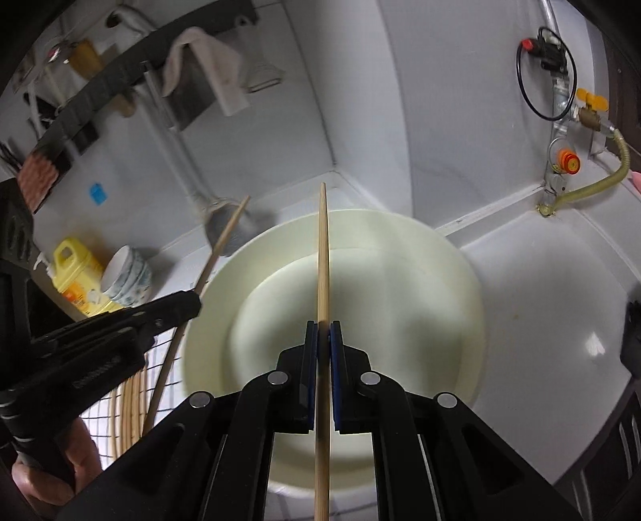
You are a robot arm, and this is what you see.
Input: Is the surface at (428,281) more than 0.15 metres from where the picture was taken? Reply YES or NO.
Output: YES.
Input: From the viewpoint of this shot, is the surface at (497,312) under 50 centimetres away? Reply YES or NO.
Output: YES.
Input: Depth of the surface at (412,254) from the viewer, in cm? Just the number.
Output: 26.9
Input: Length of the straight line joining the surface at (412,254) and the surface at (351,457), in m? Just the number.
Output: 0.220
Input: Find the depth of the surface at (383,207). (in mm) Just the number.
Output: 330
